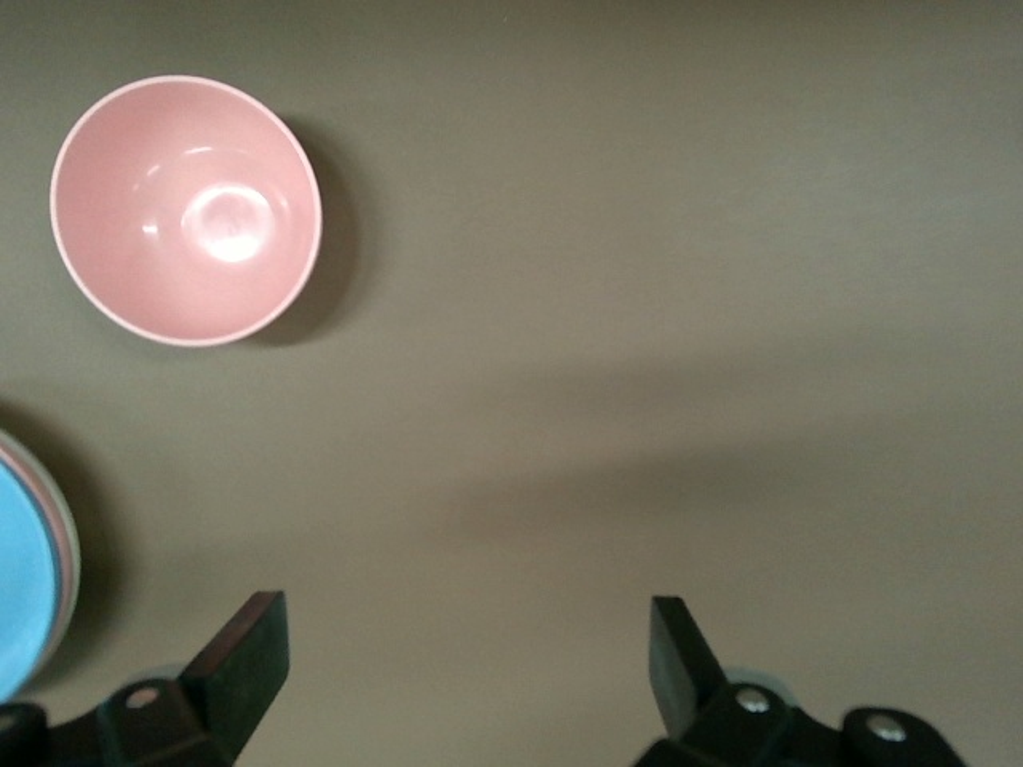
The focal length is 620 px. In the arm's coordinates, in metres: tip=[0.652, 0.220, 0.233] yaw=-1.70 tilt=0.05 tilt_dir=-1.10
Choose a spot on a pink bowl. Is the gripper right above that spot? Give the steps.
Pink bowl: pixel (187, 210)
Where the gripper would land: (479, 448)
Offset right in the image ≈ -0.165 m
Offset up in the image ≈ 0.147 m
Image right, in the arm's axes = (cos(yaw), sin(yaw)) = (cos(-1.70), sin(-1.70)) = (-0.129, -0.992)
Image up, in the arm's axes = (-sin(yaw), cos(yaw)) = (0.992, -0.129)
Move = offset right × image right + offset up × image up = -0.165 × (-0.129, -0.992) + 0.147 × (0.992, -0.129) = (0.167, 0.145) m
Target = tip + move = (0.652, 0.220) + (0.167, 0.145) = (0.819, 0.365) m
Distance to move = √(0.167² + 0.145²) = 0.221 m
Lined up (within 0.02 m)? 0.221 ≥ 0.02, so no
